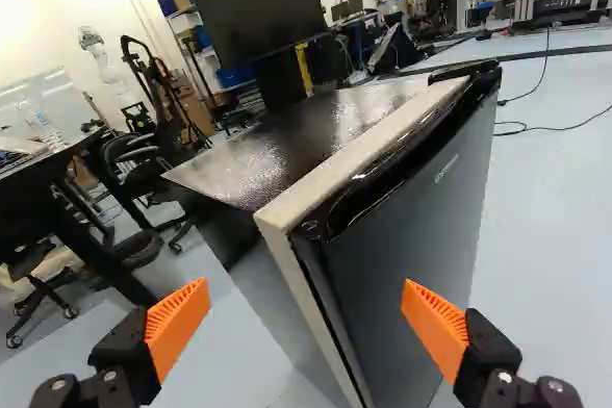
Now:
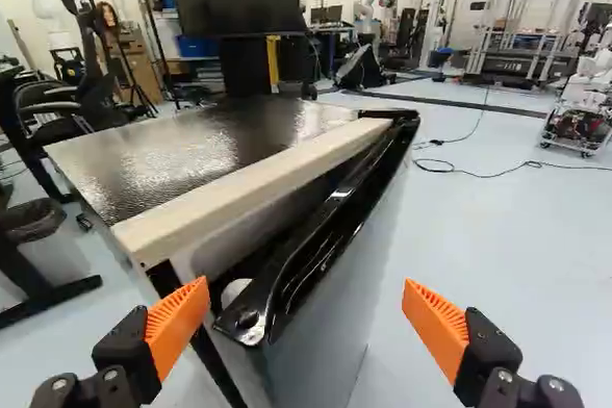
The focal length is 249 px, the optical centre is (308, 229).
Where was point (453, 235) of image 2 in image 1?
[542, 200]
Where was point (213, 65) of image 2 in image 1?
[251, 88]
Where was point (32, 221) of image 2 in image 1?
[140, 249]
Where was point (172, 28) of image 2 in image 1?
[211, 65]
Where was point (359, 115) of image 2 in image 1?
[429, 81]
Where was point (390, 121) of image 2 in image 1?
[467, 77]
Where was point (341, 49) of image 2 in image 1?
[369, 36]
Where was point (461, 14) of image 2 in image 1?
out of view
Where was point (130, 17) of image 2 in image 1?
[175, 65]
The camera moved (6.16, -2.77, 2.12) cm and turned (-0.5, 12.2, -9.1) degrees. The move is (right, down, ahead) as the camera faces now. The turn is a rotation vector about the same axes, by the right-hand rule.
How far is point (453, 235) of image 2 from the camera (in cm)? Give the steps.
Same point in image 1: (542, 200)
Lens distortion: small
With the camera's turn undone = (542, 200) rotated by (0.5, -12.2, 9.1) degrees = (459, 230)
Shift in x = 459 − 453 = 6 px, too small to triangulate
Depth ≈ 140.7 cm
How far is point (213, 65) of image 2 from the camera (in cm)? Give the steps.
Same point in image 1: (251, 88)
Lens distortion: small
With the camera's turn undone = (251, 88) rotated by (0.5, -12.2, 9.1) degrees = (217, 64)
Shift in x = 217 − 213 = 4 px, too small to triangulate
Depth ≈ 437.9 cm
